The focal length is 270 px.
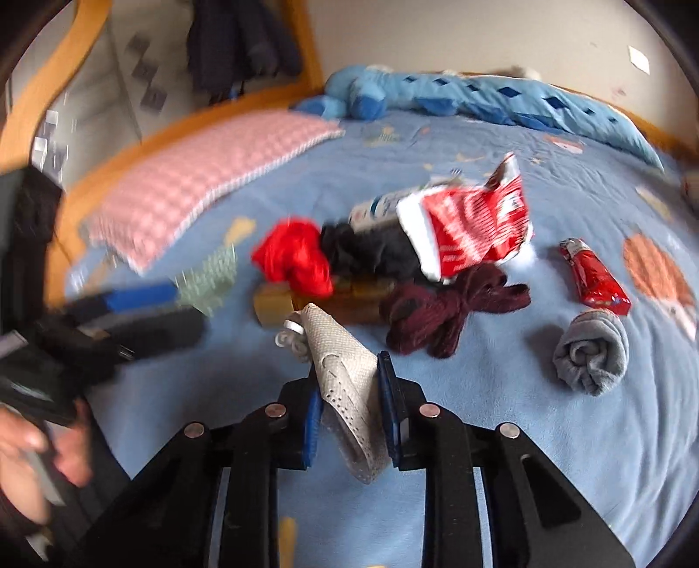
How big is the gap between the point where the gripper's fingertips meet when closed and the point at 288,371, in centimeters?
6.6

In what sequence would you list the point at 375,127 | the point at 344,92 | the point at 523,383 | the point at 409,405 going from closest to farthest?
the point at 409,405, the point at 523,383, the point at 375,127, the point at 344,92

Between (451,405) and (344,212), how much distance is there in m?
0.257

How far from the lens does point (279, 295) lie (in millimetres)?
198

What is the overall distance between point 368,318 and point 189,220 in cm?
34.7

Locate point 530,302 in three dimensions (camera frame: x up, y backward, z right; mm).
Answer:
(-6, -161, 131)

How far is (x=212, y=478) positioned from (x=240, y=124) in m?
0.737

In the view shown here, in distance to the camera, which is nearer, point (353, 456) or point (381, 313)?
point (353, 456)

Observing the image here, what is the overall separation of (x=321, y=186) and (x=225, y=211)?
15.9 cm

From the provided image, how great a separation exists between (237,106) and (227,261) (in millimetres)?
803

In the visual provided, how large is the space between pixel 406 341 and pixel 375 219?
10.8cm

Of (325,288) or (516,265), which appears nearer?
(325,288)

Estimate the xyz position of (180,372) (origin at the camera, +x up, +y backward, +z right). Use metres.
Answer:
(-0.067, -0.188, -0.142)

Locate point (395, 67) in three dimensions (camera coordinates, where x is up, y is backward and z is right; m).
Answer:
(0.976, -0.839, 0.202)

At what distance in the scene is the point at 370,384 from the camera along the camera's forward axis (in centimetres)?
9.9

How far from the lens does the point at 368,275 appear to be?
0.596 ft

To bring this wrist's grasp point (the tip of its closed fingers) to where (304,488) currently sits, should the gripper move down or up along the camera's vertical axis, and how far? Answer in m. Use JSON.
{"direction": "down", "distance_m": 0.071}

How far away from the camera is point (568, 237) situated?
0.721 feet

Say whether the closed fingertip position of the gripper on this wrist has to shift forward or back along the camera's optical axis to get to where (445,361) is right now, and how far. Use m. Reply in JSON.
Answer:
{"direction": "forward", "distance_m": 0.027}

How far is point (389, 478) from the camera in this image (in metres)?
0.115

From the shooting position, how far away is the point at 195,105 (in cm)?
107.8

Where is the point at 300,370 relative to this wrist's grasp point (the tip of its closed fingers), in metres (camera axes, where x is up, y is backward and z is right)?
(-0.016, -0.047, -0.034)

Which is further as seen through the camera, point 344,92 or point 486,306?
point 344,92

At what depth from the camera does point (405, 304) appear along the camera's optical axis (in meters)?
0.156

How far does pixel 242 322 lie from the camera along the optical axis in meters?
0.220

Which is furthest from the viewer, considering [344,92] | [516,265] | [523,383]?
[344,92]

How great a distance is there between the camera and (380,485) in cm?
11.3
